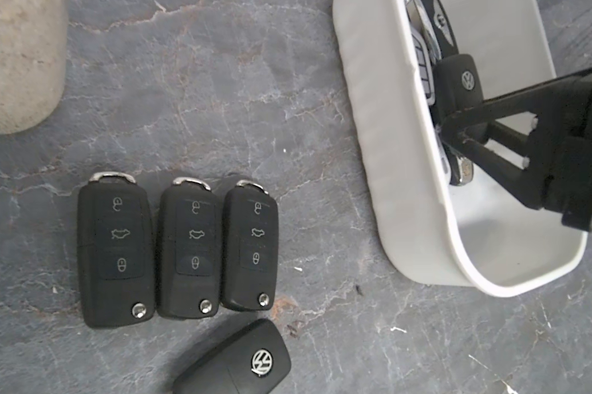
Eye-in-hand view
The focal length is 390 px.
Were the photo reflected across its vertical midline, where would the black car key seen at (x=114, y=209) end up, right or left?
Right
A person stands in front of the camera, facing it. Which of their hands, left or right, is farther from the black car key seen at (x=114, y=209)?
Left
